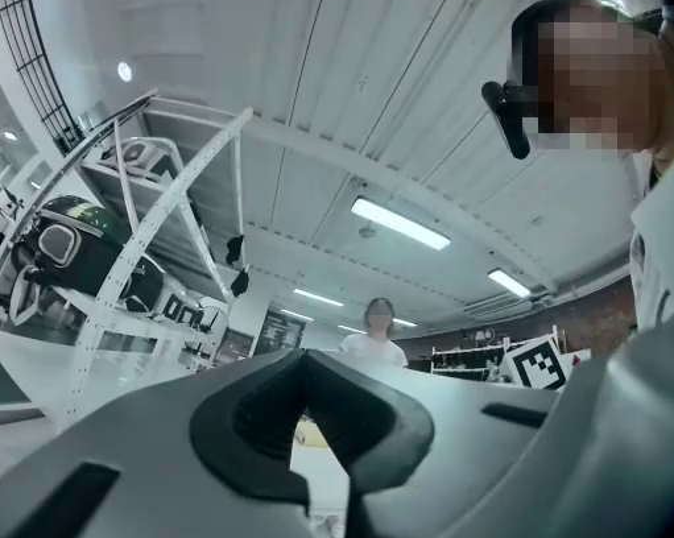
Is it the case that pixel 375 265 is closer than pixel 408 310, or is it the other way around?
pixel 375 265

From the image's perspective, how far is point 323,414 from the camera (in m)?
0.092

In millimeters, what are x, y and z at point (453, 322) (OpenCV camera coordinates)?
(2946, 1363, 4788)

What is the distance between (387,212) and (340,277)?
98.35 inches

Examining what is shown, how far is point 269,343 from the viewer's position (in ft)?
16.276

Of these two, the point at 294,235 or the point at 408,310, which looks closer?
the point at 294,235

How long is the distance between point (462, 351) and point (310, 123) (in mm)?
5110

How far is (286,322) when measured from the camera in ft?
16.883

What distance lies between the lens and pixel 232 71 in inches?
41.84

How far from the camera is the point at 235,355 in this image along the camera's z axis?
4.748 m

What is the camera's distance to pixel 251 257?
4.273 m

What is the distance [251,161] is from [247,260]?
294.8 centimetres

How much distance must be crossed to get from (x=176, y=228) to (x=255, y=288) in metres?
4.925

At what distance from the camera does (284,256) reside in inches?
153.00

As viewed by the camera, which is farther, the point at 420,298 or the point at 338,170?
the point at 420,298

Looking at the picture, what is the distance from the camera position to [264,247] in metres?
3.698

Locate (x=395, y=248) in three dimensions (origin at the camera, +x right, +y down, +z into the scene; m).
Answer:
(0.903, -0.309, 3.078)
